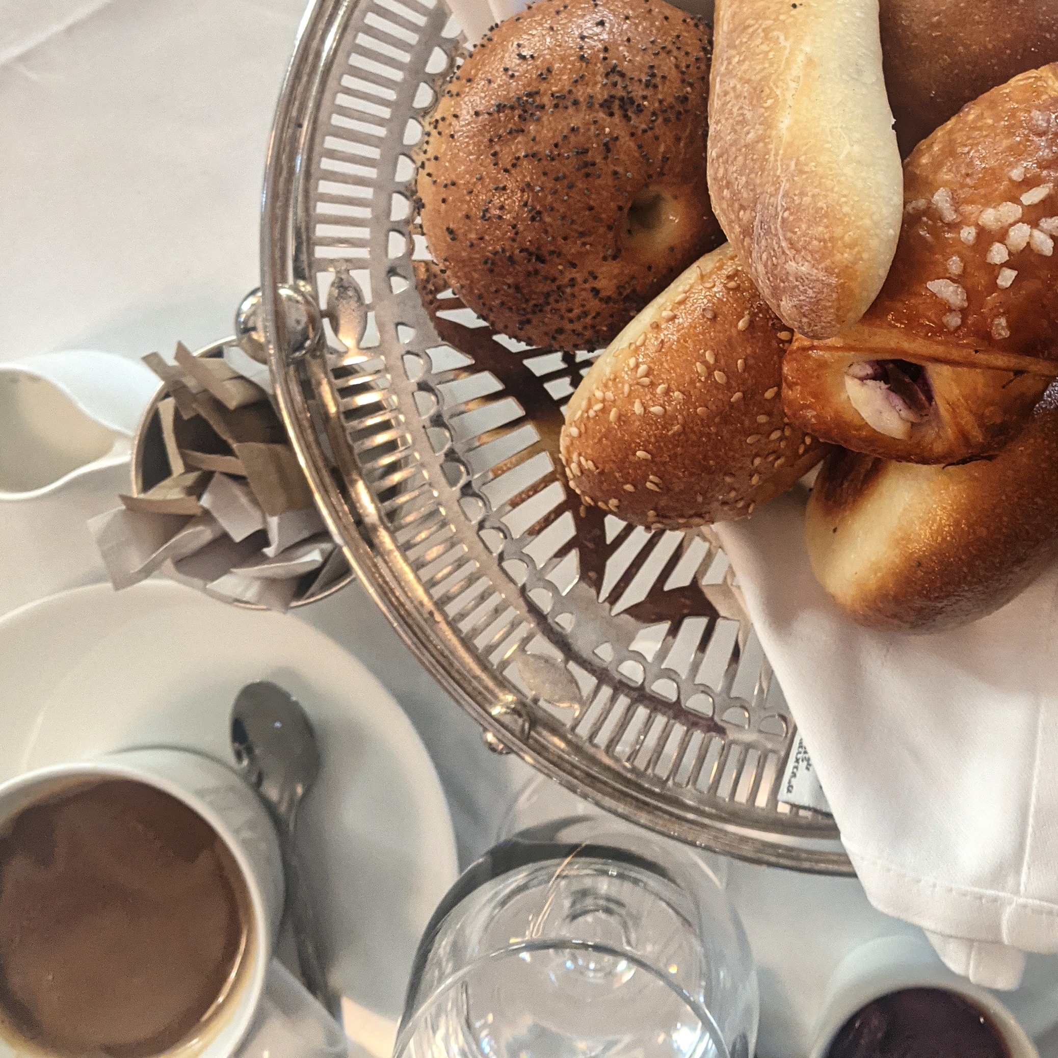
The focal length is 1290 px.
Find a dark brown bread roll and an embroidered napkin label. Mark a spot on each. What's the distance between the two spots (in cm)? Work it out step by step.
Dark brown bread roll: at (688, 406), depth ~ 34.8 cm
Embroidered napkin label: at (802, 781), depth ~ 40.0 cm
Gap across the image ~ 11.9 cm
Depth gap = 40.0 - 34.8 = 5.2 cm
Straight-line distance = sqrt(gap across the image**2 + depth gap**2) = sqrt(11.9**2 + 5.2**2) = 13.0 cm
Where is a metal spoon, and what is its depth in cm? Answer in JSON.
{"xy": [283, 789], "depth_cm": 45.1}
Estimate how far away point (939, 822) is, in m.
0.371
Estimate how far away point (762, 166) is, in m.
0.301
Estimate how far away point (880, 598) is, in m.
0.350
